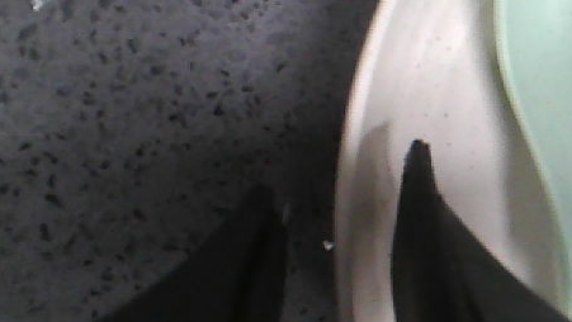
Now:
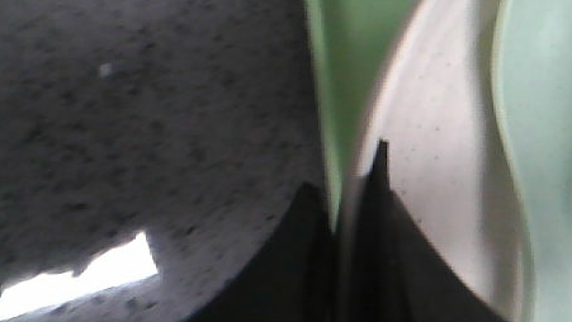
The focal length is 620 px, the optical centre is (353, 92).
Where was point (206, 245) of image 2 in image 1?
out of view
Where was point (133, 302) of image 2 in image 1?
out of view
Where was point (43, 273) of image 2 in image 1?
out of view
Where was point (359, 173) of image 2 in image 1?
moved
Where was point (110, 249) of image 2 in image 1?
out of view
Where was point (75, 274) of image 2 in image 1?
out of view
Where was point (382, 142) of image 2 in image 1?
moved
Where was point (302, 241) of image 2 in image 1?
on the gripper
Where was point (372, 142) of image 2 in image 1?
moved
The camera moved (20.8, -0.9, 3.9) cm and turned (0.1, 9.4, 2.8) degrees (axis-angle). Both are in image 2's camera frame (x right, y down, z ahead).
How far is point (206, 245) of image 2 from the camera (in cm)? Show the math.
Same point in image 1: out of view, so can't triangulate
Depth ≈ 20.1 cm
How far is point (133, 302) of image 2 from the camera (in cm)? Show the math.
Same point in image 1: out of view, so can't triangulate
Depth ≈ 19.1 cm
